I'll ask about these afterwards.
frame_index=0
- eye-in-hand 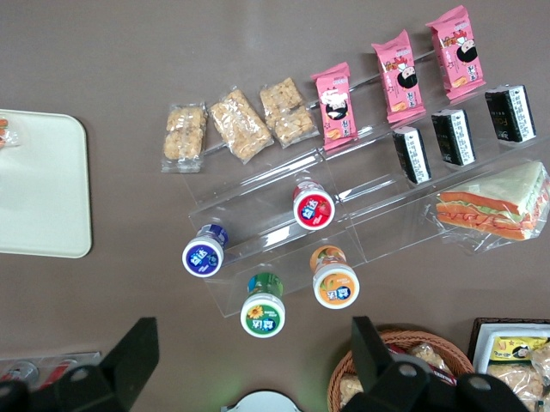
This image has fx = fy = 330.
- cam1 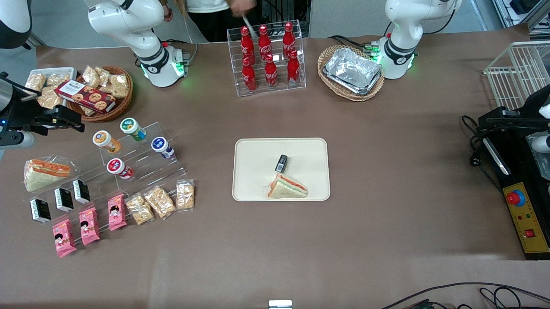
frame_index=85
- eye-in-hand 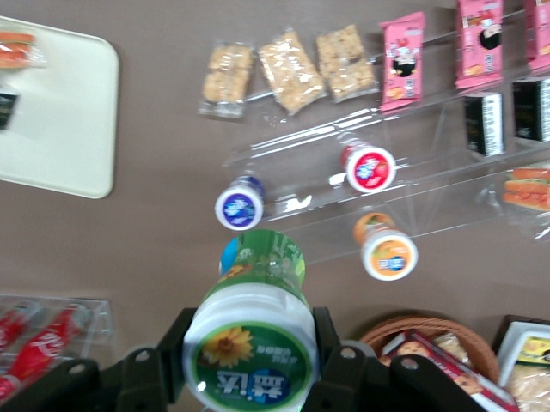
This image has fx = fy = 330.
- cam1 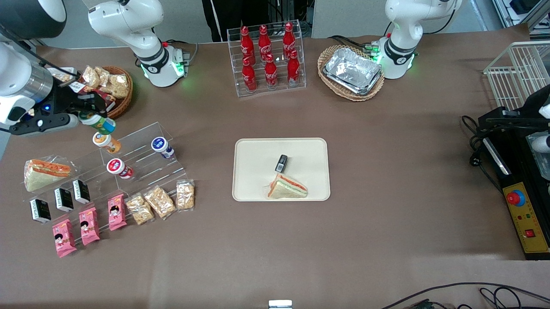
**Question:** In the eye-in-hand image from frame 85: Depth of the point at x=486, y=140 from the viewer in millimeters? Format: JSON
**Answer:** {"answer_mm": 404}

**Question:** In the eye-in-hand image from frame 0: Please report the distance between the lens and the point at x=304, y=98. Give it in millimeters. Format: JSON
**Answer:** {"answer_mm": 560}

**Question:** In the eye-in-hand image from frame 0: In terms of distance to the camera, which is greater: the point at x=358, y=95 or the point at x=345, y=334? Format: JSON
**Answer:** {"answer": "point at x=345, y=334"}

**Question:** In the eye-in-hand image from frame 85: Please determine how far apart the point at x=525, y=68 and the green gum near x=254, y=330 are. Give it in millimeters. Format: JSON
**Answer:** {"answer_mm": 587}

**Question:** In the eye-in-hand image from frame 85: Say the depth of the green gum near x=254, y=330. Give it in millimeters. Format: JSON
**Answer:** {"answer_mm": 121}

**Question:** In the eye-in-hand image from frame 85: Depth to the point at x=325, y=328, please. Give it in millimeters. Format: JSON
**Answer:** {"answer_mm": 126}

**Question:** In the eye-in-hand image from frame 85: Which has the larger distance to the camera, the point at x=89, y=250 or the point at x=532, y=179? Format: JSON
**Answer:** {"answer": "point at x=89, y=250"}

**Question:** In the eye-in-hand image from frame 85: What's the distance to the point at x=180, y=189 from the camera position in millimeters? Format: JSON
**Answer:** {"answer_mm": 585}

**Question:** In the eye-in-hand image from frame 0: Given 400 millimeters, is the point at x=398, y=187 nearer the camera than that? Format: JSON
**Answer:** {"answer": false}

